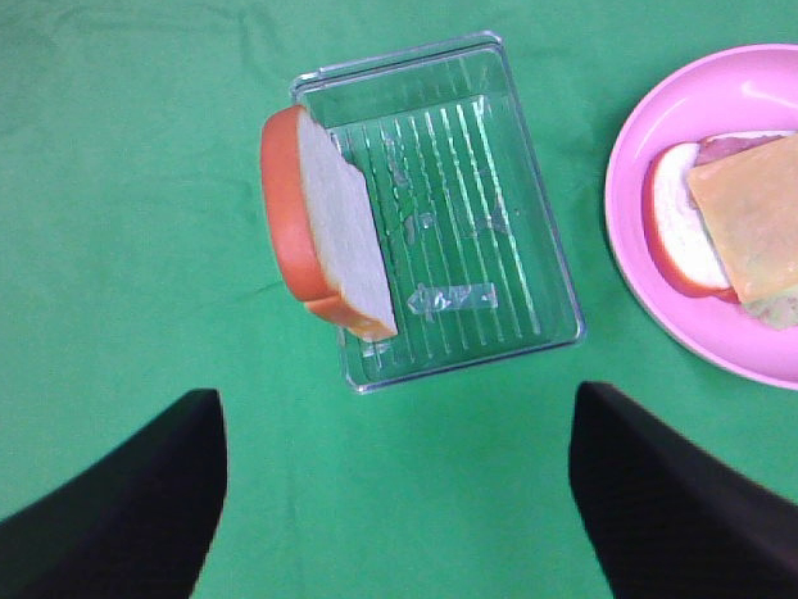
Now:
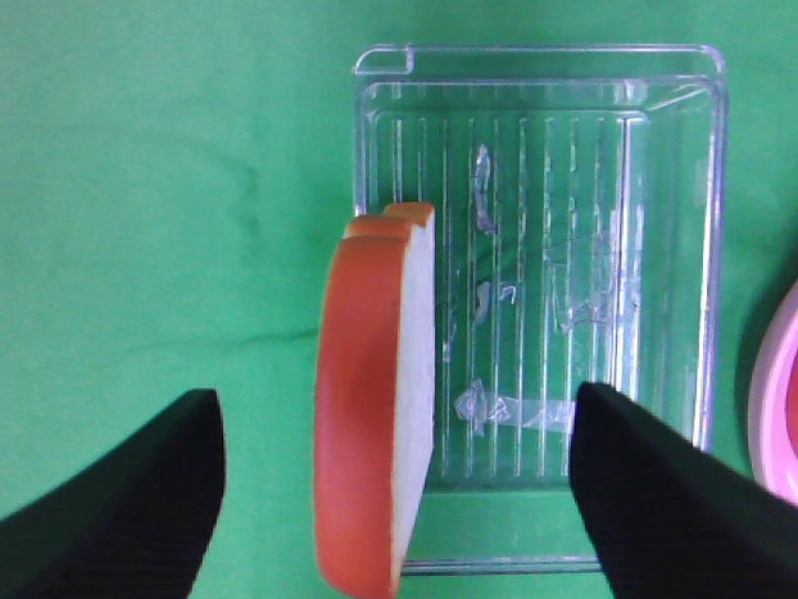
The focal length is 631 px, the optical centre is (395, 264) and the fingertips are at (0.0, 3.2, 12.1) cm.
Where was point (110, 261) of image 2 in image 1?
[165, 261]
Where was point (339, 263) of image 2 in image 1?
[264, 133]
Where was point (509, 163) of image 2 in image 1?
[409, 142]
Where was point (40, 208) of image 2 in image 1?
[115, 238]
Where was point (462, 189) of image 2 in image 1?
[381, 161]
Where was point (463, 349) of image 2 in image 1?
[406, 265]
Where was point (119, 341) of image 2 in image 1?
[175, 310]
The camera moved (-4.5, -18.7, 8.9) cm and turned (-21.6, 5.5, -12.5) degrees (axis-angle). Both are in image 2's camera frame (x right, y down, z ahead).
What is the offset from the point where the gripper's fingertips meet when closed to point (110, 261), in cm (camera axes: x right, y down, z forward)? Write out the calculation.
In image 1: (165, 261)
Lens distortion: small
Corrected for the turn = (165, 261) rotated by (21.6, -5.5, 12.5) degrees = (103, -60)
Parallax in y = -60 - 261 = -321 px
Pixels from centre = -60 - 264 = -324 px
Depth = (focal length × move down - pixels from centre × move ahead) / parallax = (631 × (-18.7) - (-324) × 8.9) / (-321) = (-11799.7 - (-2883.6)) / (-321) = -8916.1 / (-321) = 27.8 cm
Right of the camera ≈ -12.4 cm
Down from the camera ≈ -0.2 cm
From the fingertips = (right, down, depth) - fingertips = (-12.4, -0.2, 27.8) - (0.0, 3.2, 12.1) = (-12.4, -3.4, 15.7) cm
Is that point where the fingertips would close? no
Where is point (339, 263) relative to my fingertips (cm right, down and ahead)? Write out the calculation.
In image 1: (264, 133)
Lens distortion: small
Corrected for the turn = (264, 133) rotated by (21.6, -5.5, 12.5) degrees = (237, -198)
Parallax in y = -198 - 263 = -461 px
Pixels from centre = -198 - 264 = -462 px
Depth = (focal length × move down - pixels from centre × move ahead) / parallax = (631 × (-18.7) - (-462) × 8.9) / (-461) = (-11799.7 - (-4111.8)) / (-461) = -7687.9 / (-461) = 16.7 cm
Right of the camera = (x - centre x) × depth / focal length = (339 - 395) × 16.7 / 631 = -1.5 cm
Down from the camera = (y - centre y) × depth / focal length = (263 - 264) × 16.7 / 631 = 0.0 cm
From the fingertips = (right, down, depth) - fingertips = (-1.5, 0.0, 16.7) - (0.0, 3.2, 12.1) = (-1.5, -3.2, 4.6) cm
Is that point where the fingertips would close? no
